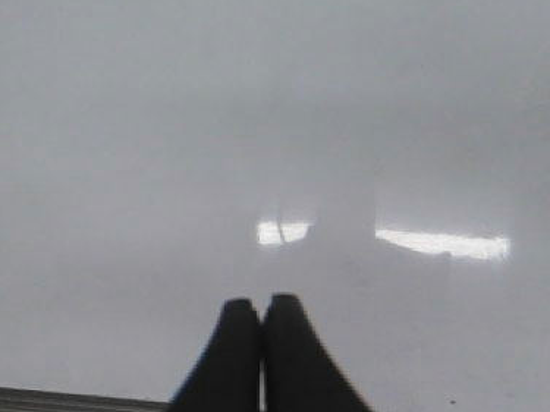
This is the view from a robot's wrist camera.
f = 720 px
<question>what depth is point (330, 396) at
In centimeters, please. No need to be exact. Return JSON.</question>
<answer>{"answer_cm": 8}</answer>
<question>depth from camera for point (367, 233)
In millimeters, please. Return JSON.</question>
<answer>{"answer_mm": 294}</answer>
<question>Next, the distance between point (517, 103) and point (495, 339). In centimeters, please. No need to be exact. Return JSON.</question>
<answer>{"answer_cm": 9}</answer>
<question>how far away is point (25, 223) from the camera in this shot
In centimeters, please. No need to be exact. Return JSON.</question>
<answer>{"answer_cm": 31}</answer>
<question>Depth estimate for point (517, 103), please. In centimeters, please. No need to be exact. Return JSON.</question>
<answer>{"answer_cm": 29}</answer>
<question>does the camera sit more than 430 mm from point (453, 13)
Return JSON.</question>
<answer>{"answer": false}</answer>
